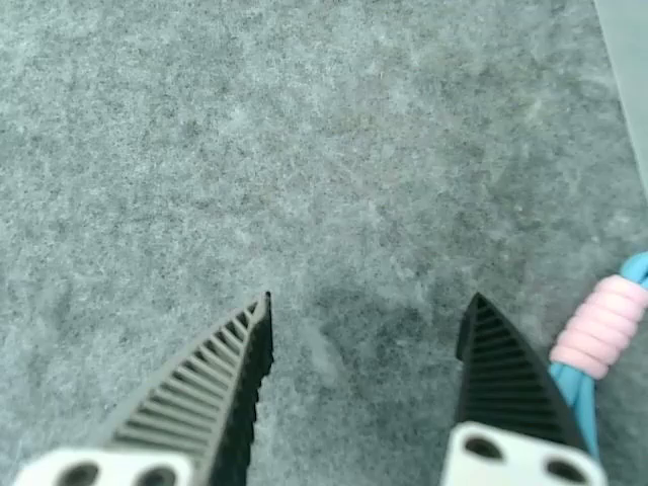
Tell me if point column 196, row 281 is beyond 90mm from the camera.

yes

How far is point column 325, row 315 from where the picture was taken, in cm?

14.2cm

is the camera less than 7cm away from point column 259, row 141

no

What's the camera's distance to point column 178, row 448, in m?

0.079m

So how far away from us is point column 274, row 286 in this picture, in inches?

5.7in

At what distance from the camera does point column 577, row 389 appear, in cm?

12.4cm

